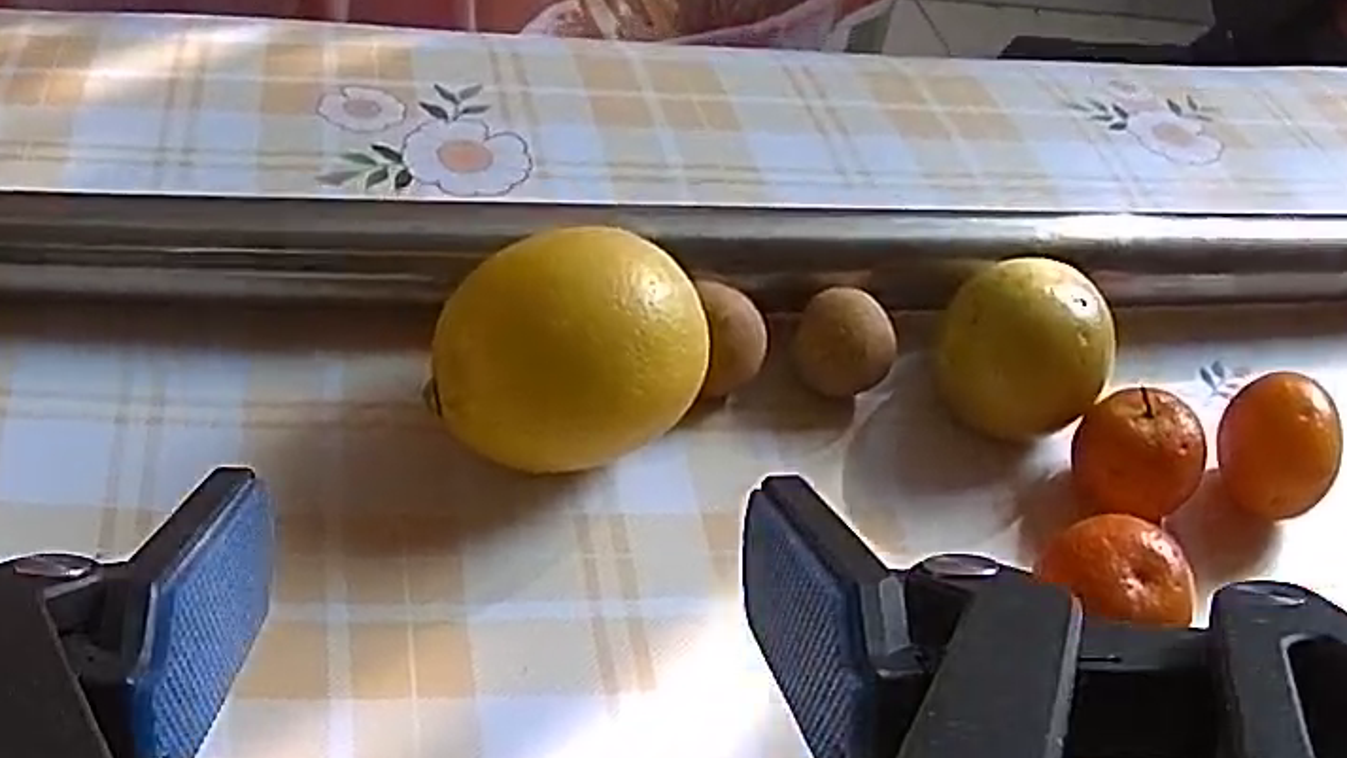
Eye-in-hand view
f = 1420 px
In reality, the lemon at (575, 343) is 6.2 cm wide.
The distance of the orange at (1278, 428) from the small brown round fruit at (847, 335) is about 11.7 cm.
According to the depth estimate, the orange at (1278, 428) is 31.7 cm from the camera.
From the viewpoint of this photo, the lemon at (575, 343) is 29.8 cm away.
